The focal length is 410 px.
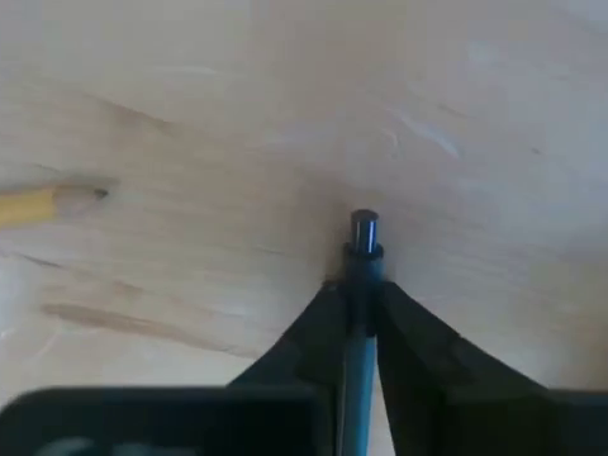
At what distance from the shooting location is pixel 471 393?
0.053 meters

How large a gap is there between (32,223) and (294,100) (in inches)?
2.82

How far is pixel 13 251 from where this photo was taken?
4.24 inches

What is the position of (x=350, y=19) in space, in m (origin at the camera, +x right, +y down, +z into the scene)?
(0.009, -0.040, 0.078)

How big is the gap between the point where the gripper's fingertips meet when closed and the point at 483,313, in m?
0.034

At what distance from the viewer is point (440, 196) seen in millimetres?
95

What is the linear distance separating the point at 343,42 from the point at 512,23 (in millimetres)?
33

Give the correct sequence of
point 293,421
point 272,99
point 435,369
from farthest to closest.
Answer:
point 272,99 → point 435,369 → point 293,421

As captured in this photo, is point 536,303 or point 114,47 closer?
point 114,47

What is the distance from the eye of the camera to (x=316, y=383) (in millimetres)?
57

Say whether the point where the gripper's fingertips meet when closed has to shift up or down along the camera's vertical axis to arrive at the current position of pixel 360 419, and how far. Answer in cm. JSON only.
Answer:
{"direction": "down", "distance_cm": 3.6}

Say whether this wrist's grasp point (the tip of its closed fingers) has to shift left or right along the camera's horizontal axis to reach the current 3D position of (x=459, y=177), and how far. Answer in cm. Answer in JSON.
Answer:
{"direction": "right", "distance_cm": 1.9}

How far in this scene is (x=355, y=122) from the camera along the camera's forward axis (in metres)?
0.087

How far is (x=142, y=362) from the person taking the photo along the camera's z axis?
4.95 inches

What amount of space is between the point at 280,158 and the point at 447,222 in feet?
0.141

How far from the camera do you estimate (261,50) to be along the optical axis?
0.267 feet

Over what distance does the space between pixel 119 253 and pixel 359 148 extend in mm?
66

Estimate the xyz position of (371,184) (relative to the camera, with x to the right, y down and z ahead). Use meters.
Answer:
(0.016, -0.010, 0.094)

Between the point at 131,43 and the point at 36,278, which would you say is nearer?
the point at 131,43

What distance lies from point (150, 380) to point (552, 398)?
0.397 ft

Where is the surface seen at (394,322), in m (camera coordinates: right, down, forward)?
(0.018, 0.019, 0.082)

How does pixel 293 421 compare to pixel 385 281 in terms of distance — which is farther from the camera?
pixel 385 281

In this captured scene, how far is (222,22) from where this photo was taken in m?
0.079

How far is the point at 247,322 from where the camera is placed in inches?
4.58

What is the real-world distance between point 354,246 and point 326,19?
0.164ft

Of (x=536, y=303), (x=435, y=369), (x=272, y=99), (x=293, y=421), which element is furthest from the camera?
(x=536, y=303)

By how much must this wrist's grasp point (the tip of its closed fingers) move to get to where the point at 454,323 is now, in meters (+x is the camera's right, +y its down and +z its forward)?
(0.026, 0.009, 0.005)
